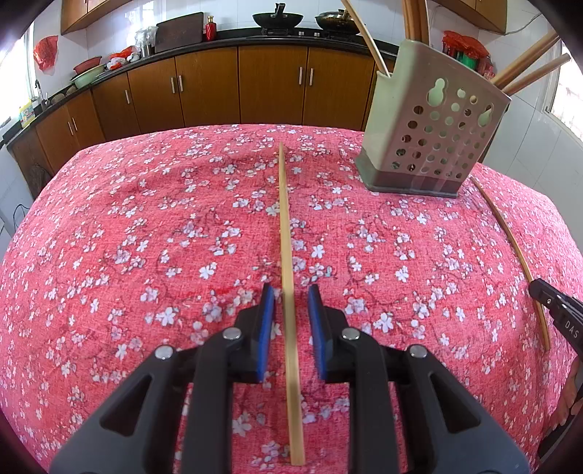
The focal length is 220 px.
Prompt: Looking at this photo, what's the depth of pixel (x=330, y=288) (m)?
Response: ~0.132 m

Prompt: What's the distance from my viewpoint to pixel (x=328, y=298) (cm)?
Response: ~12.8 cm

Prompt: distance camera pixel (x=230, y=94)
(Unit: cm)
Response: ~107.6 cm

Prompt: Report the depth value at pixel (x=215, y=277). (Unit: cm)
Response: ~13.2 cm

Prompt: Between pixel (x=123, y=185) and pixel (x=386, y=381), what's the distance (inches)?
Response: ~10.4 in

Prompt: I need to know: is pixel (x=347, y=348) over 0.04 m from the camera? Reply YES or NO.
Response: YES

